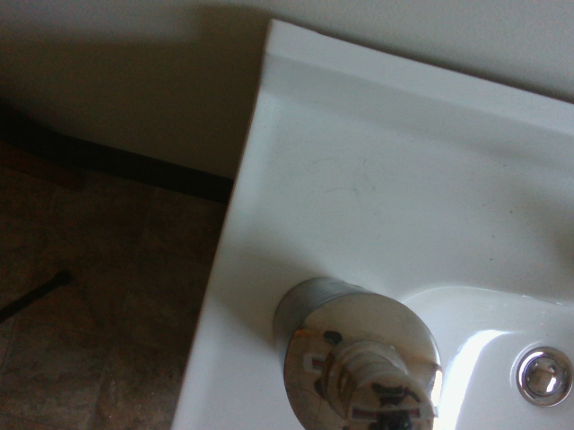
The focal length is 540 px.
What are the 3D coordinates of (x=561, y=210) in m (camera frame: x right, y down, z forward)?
(0.205, -0.005, 0.408)

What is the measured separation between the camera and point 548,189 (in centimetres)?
40.8

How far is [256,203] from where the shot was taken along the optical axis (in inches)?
15.46

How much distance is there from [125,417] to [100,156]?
1.957 ft

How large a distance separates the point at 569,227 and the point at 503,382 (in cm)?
13.3

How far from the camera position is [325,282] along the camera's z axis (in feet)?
1.148

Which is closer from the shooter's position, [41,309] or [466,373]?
[466,373]

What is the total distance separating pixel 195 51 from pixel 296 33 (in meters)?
0.125

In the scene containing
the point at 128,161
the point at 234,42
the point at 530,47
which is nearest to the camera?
the point at 530,47

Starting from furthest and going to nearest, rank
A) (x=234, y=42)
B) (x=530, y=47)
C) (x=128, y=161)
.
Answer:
(x=128, y=161), (x=234, y=42), (x=530, y=47)

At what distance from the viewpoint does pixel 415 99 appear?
0.346 m

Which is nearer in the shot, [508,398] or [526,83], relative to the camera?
[526,83]

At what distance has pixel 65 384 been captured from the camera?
124.7 cm

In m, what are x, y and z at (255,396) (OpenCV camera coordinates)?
(-0.022, 0.128, 0.386)

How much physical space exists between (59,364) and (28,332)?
0.101 metres

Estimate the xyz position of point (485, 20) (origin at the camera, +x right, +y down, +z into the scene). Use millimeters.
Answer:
(104, -103, 288)

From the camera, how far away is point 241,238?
391 mm

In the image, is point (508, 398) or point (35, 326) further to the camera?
point (35, 326)

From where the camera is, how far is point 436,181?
403mm

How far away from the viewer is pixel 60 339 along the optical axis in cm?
125.1

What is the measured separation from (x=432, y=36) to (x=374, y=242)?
0.489ft

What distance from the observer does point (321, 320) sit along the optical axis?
23.6 cm

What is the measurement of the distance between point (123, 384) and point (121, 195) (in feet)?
1.430
